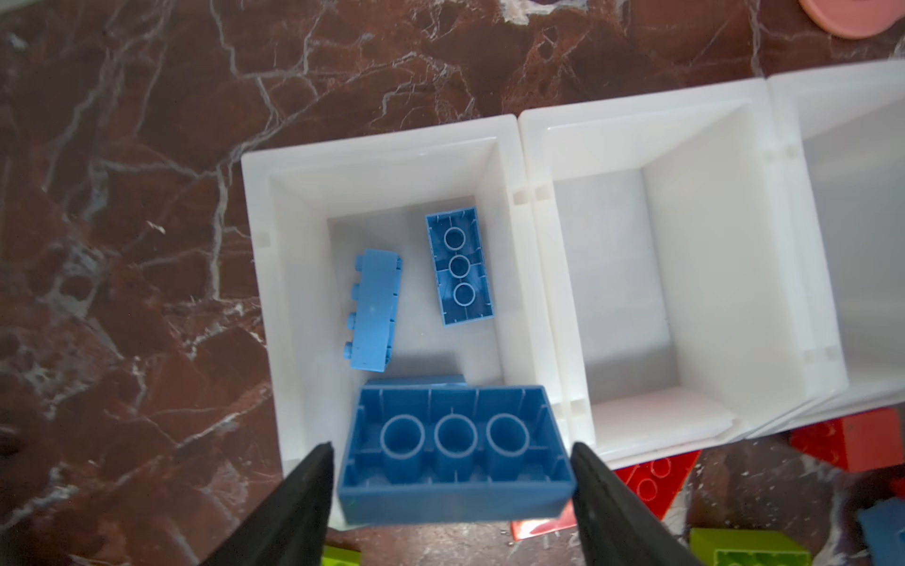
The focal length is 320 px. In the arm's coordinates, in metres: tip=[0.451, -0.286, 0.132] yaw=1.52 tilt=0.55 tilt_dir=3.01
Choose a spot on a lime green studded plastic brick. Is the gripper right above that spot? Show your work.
Lime green studded plastic brick: pixel (724, 547)
Spot straight below the gripper: (448, 465)
Offset right in the picture ≈ 0.180 m
Offset up in the picture ≈ -0.097 m
Picture right, in the arm's axes = (cos(yaw), sin(yaw)) = (cos(1.52), sin(1.52)) = (0.051, 0.999)
Picture up, in the arm's axes = (-sin(yaw), cos(yaw)) = (-0.999, 0.051)
Move = offset right × picture right + offset up × picture up = 0.180 × (0.051, 0.999) + (-0.097) × (-0.999, 0.051) = (0.106, 0.175) m
New position = tip + move = (0.451, -0.286) + (0.106, 0.175) = (0.557, -0.111) m
Distance to move = √(0.106² + 0.175²) = 0.205 m
Lined up (within 0.02 m)? 0.205 ≥ 0.02, so no
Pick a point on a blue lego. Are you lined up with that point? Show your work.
Blue lego: pixel (454, 232)
Spot straight below the gripper: (448, 465)
Offset right in the picture ≈ 0.008 m
Offset up in the picture ≈ 0.086 m
Picture right, in the arm's axes = (cos(yaw), sin(yaw)) = (cos(1.52), sin(1.52)) = (0.051, 0.999)
Picture up, in the arm's axes = (-sin(yaw), cos(yaw)) = (-0.999, 0.051)
Move = offset right × picture right + offset up × picture up = 0.008 × (0.051, 0.999) + 0.086 × (-0.999, 0.051) = (-0.086, 0.012) m
New position = tip + move = (0.451, -0.286) + (-0.086, 0.012) = (0.365, -0.274) m
Distance to move = √((-0.086)² + 0.012²) = 0.087 m
Lined up (within 0.02 m)? 0.087 ≥ 0.02, so no
